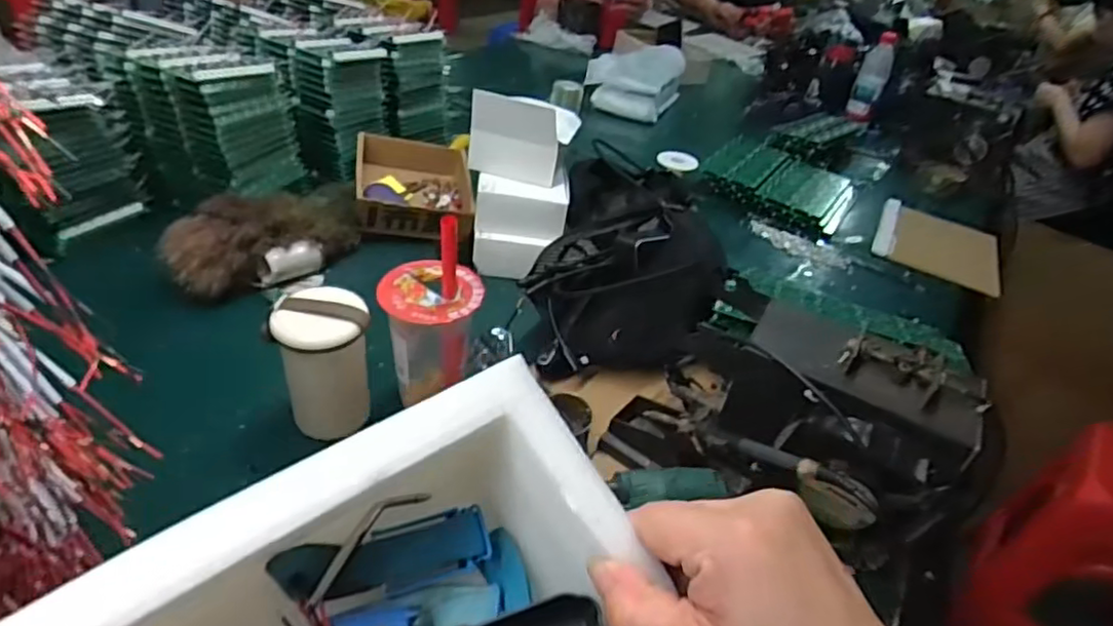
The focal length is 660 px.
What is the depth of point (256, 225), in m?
0.765
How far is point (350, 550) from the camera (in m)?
0.289
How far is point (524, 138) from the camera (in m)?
0.801
